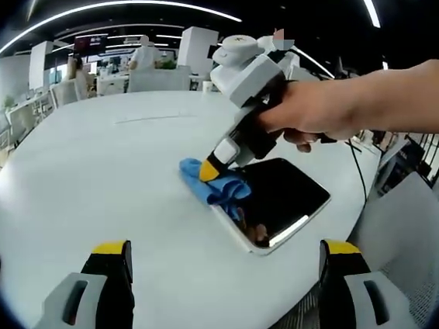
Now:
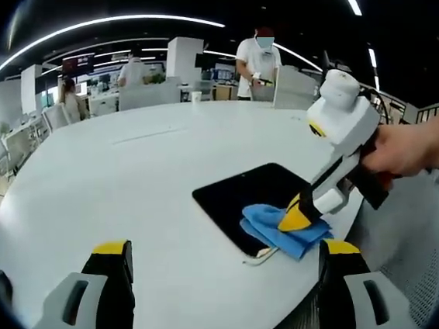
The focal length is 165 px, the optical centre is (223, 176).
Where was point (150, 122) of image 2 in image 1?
[159, 105]
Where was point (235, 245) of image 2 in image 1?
[240, 234]
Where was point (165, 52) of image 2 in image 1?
[179, 40]
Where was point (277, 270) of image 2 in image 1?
[280, 264]
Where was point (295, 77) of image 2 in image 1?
[307, 79]
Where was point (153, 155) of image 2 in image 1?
[160, 137]
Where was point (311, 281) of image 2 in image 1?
[312, 278]
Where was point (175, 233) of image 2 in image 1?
[178, 217]
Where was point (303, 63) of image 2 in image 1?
[315, 66]
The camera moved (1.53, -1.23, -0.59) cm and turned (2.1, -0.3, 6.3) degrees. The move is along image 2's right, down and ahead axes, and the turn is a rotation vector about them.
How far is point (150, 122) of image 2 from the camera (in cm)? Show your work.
Match in image 1: (159, 105)
Lens distortion: too large to triangulate
Depth ≈ 71.4 cm
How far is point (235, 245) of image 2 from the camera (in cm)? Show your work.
Match in image 1: (240, 234)
Lens distortion: too large to triangulate
Depth ≈ 20.8 cm
